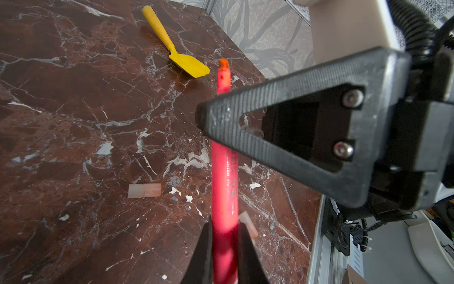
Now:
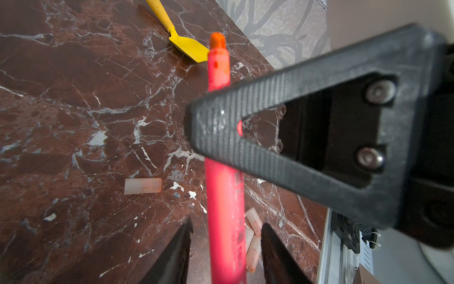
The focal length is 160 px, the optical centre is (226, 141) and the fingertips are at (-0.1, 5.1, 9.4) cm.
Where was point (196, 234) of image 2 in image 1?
[192, 235]
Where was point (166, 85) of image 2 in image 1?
[166, 99]
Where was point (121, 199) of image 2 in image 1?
[125, 202]
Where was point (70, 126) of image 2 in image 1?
[81, 138]
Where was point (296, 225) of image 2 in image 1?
[287, 228]
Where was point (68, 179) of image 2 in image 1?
[79, 184]
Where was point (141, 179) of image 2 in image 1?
[143, 185]
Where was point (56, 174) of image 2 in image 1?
[69, 180]
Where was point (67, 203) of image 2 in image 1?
[78, 206]
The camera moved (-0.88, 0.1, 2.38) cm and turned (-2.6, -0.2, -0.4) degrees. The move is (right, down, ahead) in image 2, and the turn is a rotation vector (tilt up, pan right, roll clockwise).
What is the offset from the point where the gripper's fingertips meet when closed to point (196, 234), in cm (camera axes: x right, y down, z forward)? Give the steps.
In image 1: (192, 235)
Lens distortion: small
Corrected for the turn = (192, 235) rotated by (2.6, 0.2, 0.4) degrees = (193, 225)
Disparity in y = 225 − 234 = -9 px, too small to triangulate
Estimated depth ≈ 18.7 cm
Right of the camera ≈ -3.5 cm
Down from the camera ≈ 10.2 cm
From the fingertips = (right, down, depth) − fingertips = (-3.5, 10.2, 18.7) − (-0.1, 5.1, 9.4) = (-3.4, 5.1, 9.3) cm
Between the fingers? no
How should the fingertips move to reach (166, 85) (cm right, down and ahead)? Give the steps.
In image 1: (166, 99)
Lens distortion: small
Corrected for the turn = (166, 99) rotated by (2.6, 0.2, 0.4) degrees = (166, 91)
Disparity in y = 91 − 85 = 6 px, too small to triangulate
Estimated depth ≈ 27.1 cm
Right of the camera ≈ -10.2 cm
Down from the camera ≈ -8.8 cm
From the fingertips = (right, down, depth) − fingertips = (-10.2, -8.8, 27.1) − (-0.1, 5.1, 9.4) = (-10.1, -13.9, 17.7) cm
Between the fingers? no
